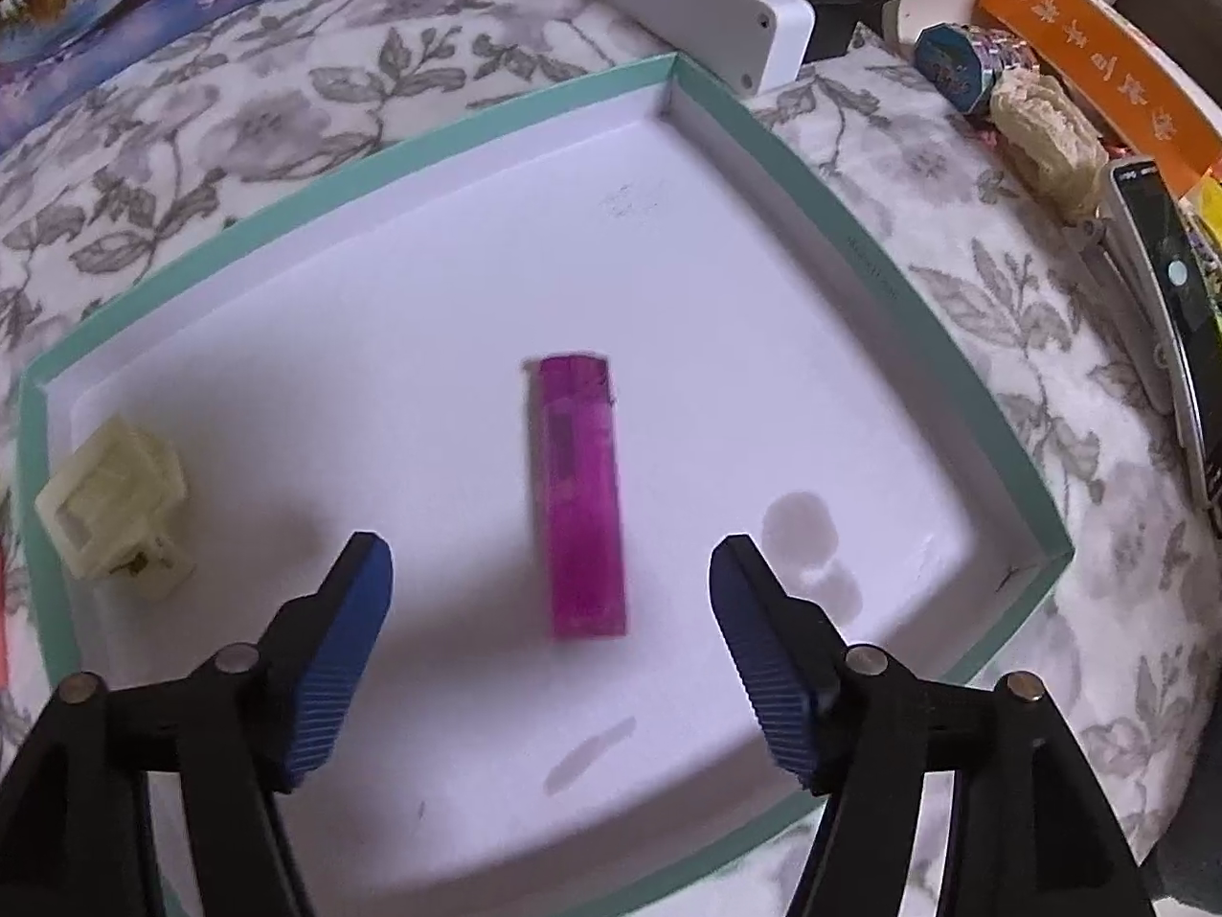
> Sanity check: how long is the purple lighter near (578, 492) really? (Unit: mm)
79 millimetres
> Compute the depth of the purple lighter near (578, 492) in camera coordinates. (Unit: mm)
155 millimetres
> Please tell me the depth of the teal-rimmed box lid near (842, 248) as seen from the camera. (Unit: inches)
6.9 inches
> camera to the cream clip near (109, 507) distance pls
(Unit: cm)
14.4 centimetres
